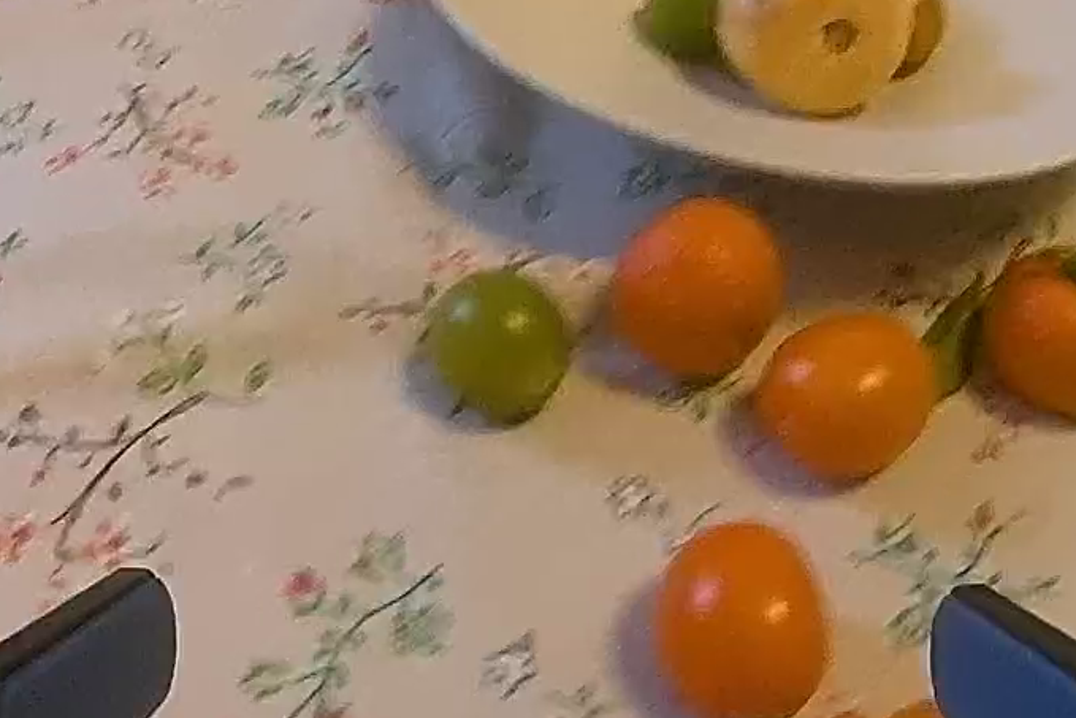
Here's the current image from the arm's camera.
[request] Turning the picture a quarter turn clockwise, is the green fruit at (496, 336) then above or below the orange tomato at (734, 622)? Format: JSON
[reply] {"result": "above"}
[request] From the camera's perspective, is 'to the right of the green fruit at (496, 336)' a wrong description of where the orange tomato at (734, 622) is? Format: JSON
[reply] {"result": "no"}
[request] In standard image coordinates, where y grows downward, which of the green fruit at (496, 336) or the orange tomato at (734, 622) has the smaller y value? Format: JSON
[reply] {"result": "the green fruit"}
